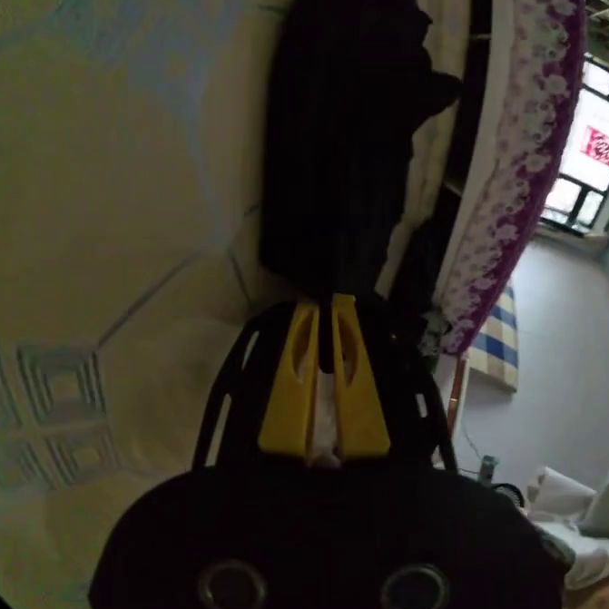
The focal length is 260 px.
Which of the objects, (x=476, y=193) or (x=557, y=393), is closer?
(x=476, y=193)

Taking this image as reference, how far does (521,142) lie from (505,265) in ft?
1.934

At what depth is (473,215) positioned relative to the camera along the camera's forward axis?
89.1cm

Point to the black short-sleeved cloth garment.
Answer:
[345,114]

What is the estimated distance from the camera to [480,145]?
68.5cm

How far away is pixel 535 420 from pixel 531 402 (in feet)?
0.496

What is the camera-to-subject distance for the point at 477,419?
1.397 m

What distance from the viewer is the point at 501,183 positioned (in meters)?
0.740

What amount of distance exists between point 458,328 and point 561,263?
2692 mm

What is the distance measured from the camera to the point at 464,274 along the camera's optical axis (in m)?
1.115

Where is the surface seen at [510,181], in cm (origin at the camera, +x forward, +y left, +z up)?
(71.3, -78.0, 47.7)

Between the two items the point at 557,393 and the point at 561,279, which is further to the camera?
the point at 561,279

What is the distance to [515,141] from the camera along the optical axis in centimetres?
60.0

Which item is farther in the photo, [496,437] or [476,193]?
[496,437]

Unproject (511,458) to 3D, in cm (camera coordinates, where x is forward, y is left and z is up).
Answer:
(118.0, -134.7, -106.1)

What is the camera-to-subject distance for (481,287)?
1.125 m

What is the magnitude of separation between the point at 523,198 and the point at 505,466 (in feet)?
5.343

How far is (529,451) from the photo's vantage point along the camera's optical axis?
1172 millimetres

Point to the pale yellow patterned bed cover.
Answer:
[58,196]

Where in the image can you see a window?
(594, 151)
